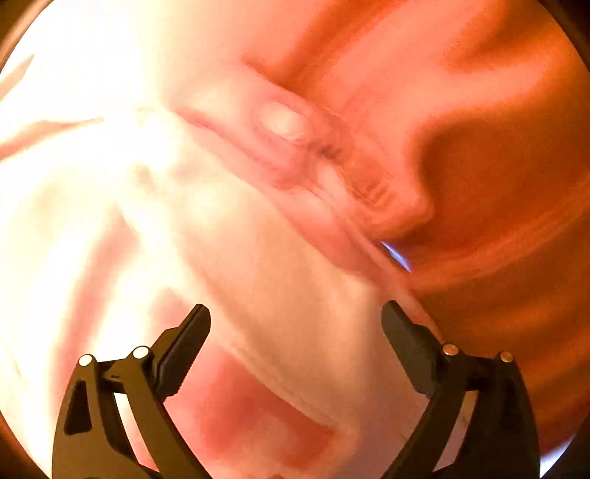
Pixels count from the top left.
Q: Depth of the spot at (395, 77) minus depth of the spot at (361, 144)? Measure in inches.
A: About -3.5 inches
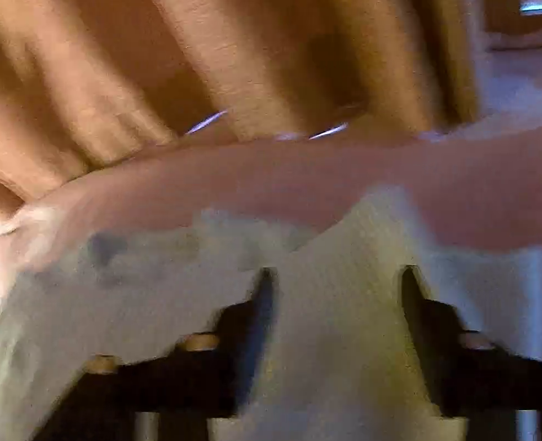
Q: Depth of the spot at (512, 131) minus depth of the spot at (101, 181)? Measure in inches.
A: About -7.0 inches
